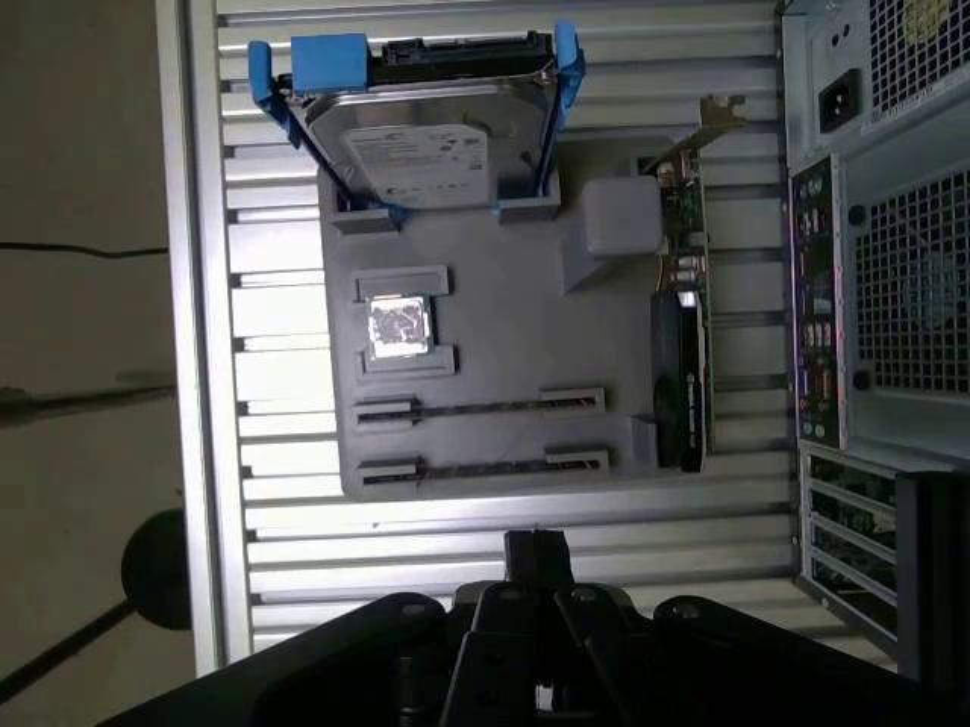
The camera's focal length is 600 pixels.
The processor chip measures 4cm across.
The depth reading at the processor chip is 35cm.
